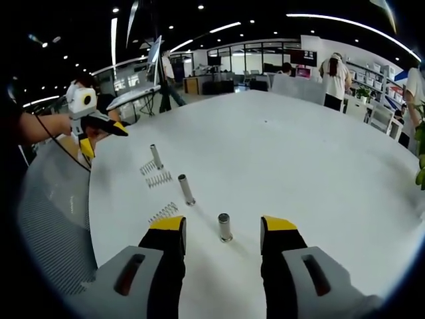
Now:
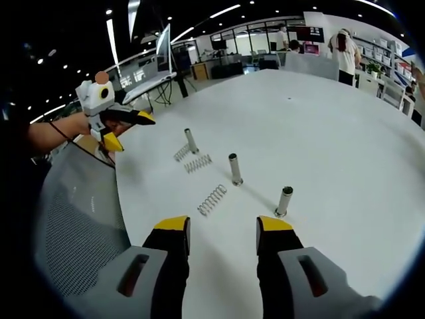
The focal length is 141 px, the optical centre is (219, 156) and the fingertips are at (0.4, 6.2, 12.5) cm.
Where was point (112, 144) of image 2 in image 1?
[86, 150]
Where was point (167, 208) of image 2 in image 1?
[126, 217]
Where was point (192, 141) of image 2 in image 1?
[157, 156]
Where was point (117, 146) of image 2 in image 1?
[90, 152]
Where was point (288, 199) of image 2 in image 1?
[227, 225]
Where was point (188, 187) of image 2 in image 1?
[146, 201]
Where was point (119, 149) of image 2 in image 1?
[91, 156]
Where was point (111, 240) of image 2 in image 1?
[78, 240]
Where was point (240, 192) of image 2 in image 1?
[190, 212]
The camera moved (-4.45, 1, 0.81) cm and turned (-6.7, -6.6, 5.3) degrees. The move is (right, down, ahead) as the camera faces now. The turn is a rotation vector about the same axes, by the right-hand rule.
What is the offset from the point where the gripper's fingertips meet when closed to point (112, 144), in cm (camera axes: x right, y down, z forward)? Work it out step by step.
Match in image 1: (86, 150)
Lens distortion: too large to triangulate
Estimated depth ≈ 18.5 cm
Right of the camera ≈ -17.8 cm
Down from the camera ≈ -2.0 cm
Offset = (right, down, depth) − fingertips = (-17.8, -2.0, 18.5) − (0.4, 6.2, 12.5) = (-18.2, -8.2, 6.0) cm
Is that point where the fingertips would close? no
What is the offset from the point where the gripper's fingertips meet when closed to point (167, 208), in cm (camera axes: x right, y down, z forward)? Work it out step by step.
Match in image 1: (126, 217)
Lens distortion: too large to triangulate
Estimated depth ≈ 21.1 cm
Right of the camera ≈ -8.5 cm
Down from the camera ≈ 8.5 cm
Offset = (right, down, depth) − fingertips = (-8.5, 8.5, 21.1) − (0.4, 6.2, 12.5) = (-8.9, 2.3, 8.6) cm
Is that point where the fingertips would close? no
